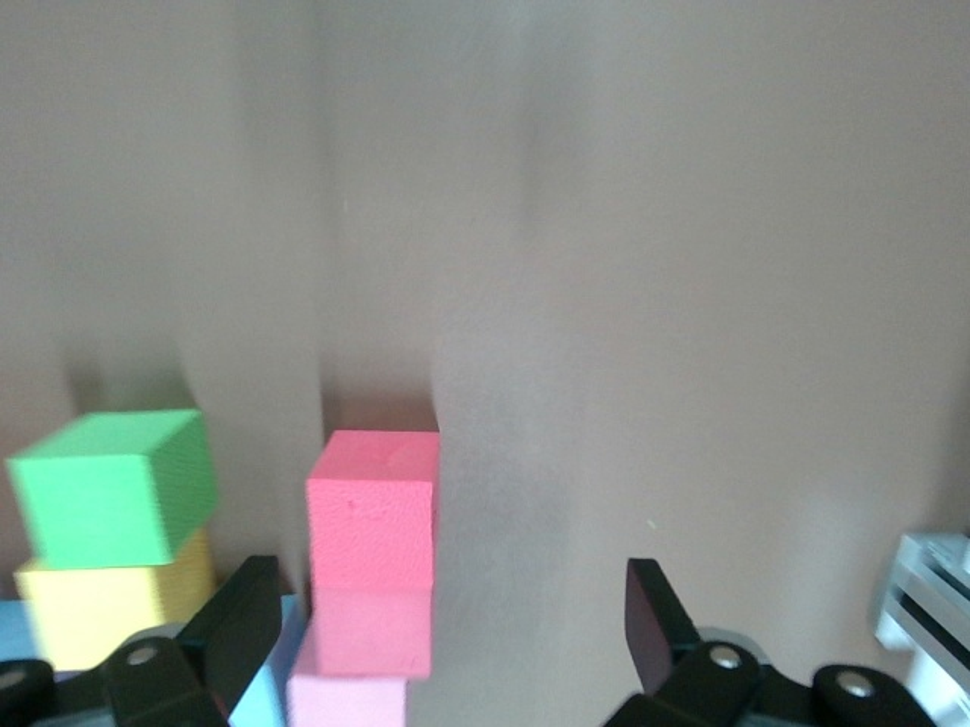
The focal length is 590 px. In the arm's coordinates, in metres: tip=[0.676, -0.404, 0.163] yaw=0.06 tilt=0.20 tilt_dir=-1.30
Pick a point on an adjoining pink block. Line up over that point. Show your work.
Adjoining pink block: at (372, 483)
Spot straight below the gripper: (457, 396)
Offset right in the image ~ -0.039 m
Offset up in the image ~ -0.017 m
Image right, in the arm's axes = (cos(yaw), sin(yaw)) = (cos(0.06), sin(0.06)) = (0.998, 0.060)
Image up, in the arm's axes = (-sin(yaw), cos(yaw)) = (-0.060, 0.998)
Move = offset right * image right + offset up * image up = -0.039 * (0.998, 0.060) + (-0.017) * (-0.060, 0.998) = (-0.038, -0.019) m
New position = tip + move = (0.676, -0.404) + (-0.038, -0.019) = (0.638, -0.423) m
Distance to move = sqrt((-0.038)**2 + (-0.019)**2) = 0.042 m
Lined up before moving (within 0.02 m)? 0.042 >= 0.02, so no
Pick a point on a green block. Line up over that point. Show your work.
Green block: at (115, 488)
Spot straight below the gripper: (457, 396)
Offset right in the image ~ -0.159 m
Offset up in the image ~ -0.019 m
Image right, in the arm's axes = (cos(yaw), sin(yaw)) = (cos(0.06), sin(0.06)) = (0.998, 0.060)
Image up, in the arm's axes = (-sin(yaw), cos(yaw)) = (-0.060, 0.998)
Move = offset right * image right + offset up * image up = -0.159 * (0.998, 0.060) + (-0.019) * (-0.060, 0.998) = (-0.158, -0.029) m
New position = tip + move = (0.676, -0.404) + (-0.158, -0.029) = (0.518, -0.433) m
Distance to move = sqrt((-0.158)**2 + (-0.029)**2) = 0.161 m
Lined up before moving (within 0.02 m)? 0.161 >= 0.02, so no
